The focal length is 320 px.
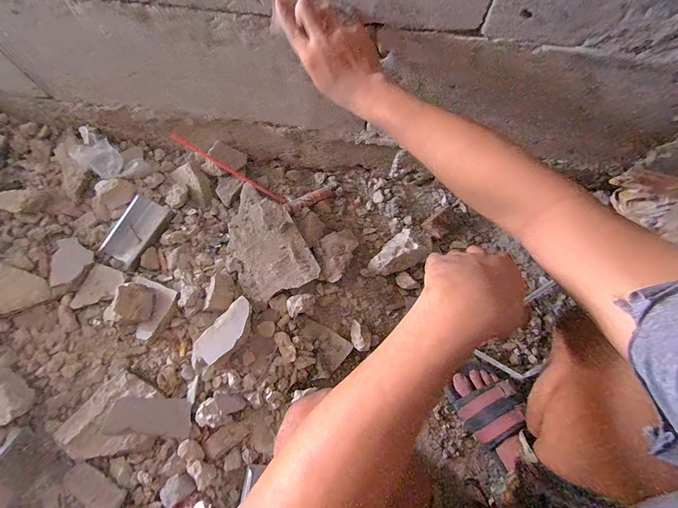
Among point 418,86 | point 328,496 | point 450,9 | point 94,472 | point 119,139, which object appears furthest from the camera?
point 119,139

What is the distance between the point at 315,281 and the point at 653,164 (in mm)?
621

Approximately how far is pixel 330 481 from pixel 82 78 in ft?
2.670

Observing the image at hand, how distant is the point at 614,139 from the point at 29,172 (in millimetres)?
1108

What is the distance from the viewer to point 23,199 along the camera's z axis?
668 millimetres

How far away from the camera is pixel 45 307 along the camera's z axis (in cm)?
61.7

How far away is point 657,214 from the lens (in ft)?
1.945

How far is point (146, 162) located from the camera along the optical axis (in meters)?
0.709

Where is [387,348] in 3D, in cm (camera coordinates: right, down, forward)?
(3.3, 6.5, 21.8)

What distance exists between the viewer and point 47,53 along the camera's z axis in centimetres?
58.8

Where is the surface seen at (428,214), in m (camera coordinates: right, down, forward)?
(0.199, -0.089, 0.713)

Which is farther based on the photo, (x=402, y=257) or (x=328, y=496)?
(x=402, y=257)

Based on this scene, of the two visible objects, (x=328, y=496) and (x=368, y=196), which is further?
(x=368, y=196)

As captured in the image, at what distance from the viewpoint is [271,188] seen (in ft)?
2.360

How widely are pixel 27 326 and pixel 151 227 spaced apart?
0.280 metres

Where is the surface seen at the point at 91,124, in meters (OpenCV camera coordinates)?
(-0.507, -0.267, 0.655)

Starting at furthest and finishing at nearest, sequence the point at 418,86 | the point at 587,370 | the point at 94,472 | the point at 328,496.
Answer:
the point at 94,472 > the point at 418,86 > the point at 587,370 > the point at 328,496

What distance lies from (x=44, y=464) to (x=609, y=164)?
43.11 inches

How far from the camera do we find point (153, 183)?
720mm

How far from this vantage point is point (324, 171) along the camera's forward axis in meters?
0.720

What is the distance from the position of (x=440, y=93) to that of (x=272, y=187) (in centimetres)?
40.4

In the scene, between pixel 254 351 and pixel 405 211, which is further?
pixel 405 211

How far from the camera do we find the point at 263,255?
0.623 metres
